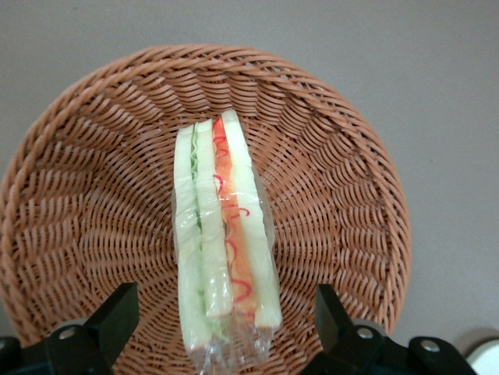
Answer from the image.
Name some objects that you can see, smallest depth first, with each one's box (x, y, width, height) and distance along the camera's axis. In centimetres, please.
- wrapped sandwich: [173, 110, 109, 263], 13.8 cm
- brown wicker basket: [0, 45, 410, 329], 24.5 cm

